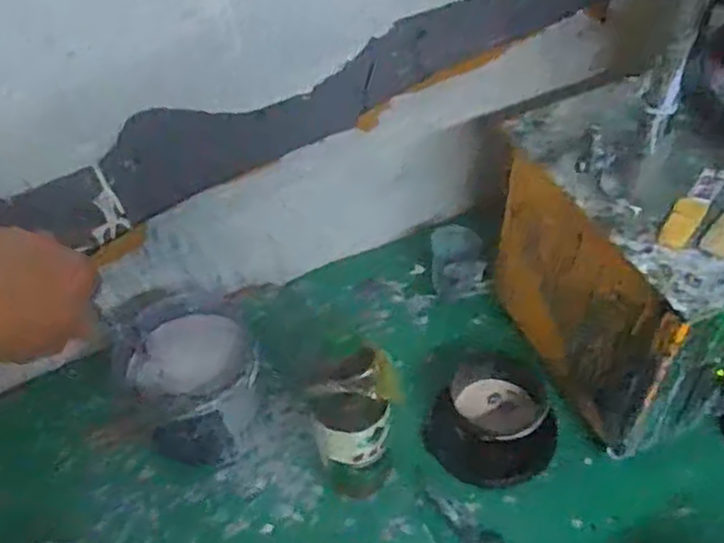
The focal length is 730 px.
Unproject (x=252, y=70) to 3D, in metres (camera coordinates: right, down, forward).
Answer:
(-0.097, -0.176, 0.651)

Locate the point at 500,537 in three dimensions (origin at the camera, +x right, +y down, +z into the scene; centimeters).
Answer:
(12.1, 23.4, 62.8)

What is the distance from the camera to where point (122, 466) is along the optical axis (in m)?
0.68

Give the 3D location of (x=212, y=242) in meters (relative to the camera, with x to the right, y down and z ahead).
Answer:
(-0.156, -0.029, 0.762)

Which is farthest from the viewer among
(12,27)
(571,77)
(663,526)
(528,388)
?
(571,77)

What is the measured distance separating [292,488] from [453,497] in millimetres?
147

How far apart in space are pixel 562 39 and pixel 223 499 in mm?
578

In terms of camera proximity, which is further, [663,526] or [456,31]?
[456,31]

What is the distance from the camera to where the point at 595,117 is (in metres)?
0.63

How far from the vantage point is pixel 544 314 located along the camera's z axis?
0.72 meters

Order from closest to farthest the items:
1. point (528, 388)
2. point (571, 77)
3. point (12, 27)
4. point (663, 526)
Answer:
point (12, 27)
point (663, 526)
point (528, 388)
point (571, 77)

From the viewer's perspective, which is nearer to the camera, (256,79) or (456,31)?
(256,79)

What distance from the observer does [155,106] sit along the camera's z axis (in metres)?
0.63

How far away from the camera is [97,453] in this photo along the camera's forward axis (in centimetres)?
68.7

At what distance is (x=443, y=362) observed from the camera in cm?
74.1

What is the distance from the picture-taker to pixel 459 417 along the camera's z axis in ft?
2.31

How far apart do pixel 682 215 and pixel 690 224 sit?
0.035ft

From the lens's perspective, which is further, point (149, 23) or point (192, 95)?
point (192, 95)

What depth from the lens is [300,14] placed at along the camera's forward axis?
0.64m

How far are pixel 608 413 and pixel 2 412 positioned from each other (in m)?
0.58

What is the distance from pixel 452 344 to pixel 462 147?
0.23 m

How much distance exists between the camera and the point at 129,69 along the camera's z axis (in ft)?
1.96

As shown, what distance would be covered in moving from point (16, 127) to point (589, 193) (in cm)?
46.4
